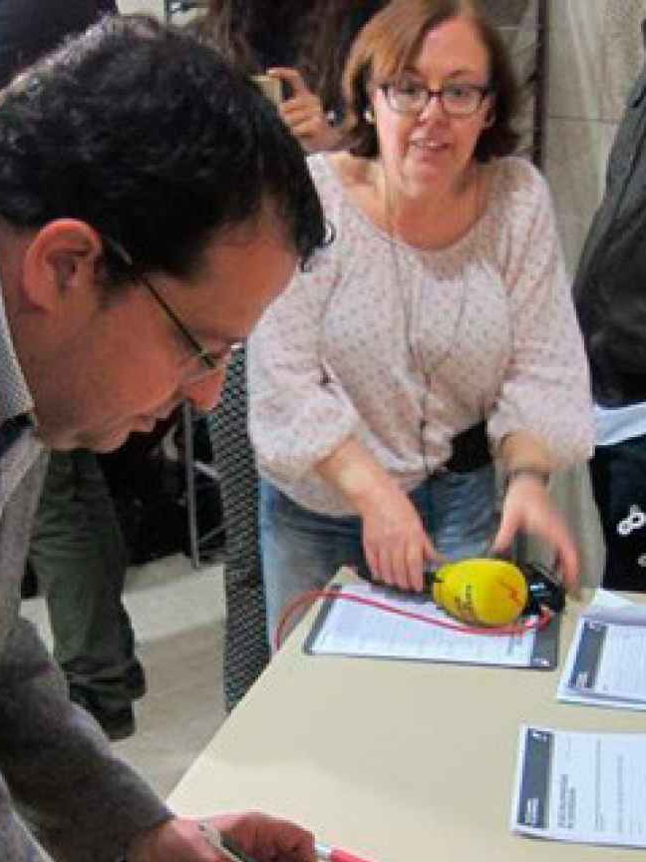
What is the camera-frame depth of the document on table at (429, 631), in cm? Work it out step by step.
Edges: (314, 616), (558, 632)
Actual size across the view ≈ 28.0 cm
Size in the image = √((558 − 314)² + (632 − 616)²) = 245 px
Focal length ≈ 1320 px
Depth = focal length × actual size ÷ size in the image = 1320 × 28.0 ÷ 245 = 150.9 cm
